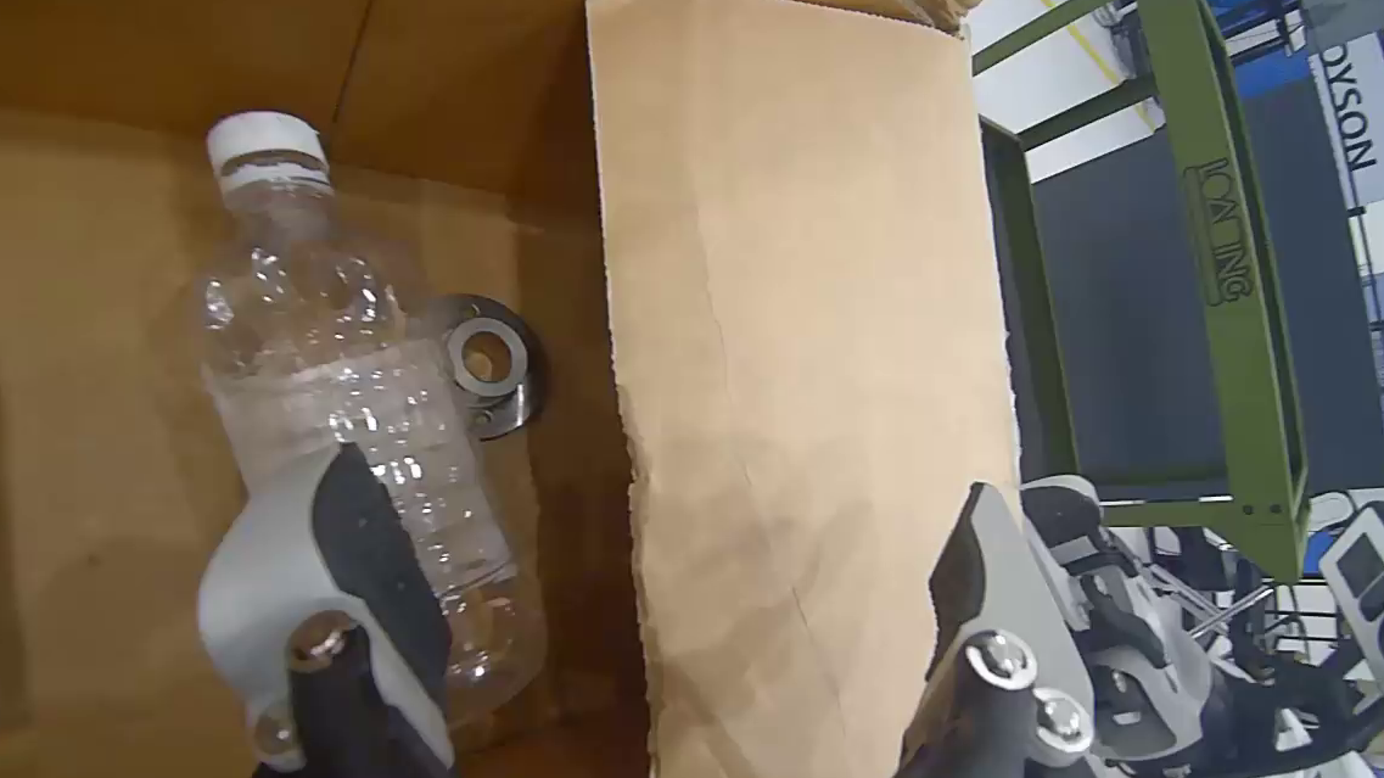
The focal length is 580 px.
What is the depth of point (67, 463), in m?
0.158
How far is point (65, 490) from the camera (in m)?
0.157
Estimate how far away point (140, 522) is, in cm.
16.7
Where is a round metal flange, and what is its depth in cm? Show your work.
Location: (475, 326)
Endpoints: (472, 296), (520, 426)
Apparent size = √((520 - 472)² + (426 - 296)²) = 139 px
True size ≈ 5.5 cm
Depth = focal length × true size / apparent size = 580 × 5.5 / 139 = 22.9 cm
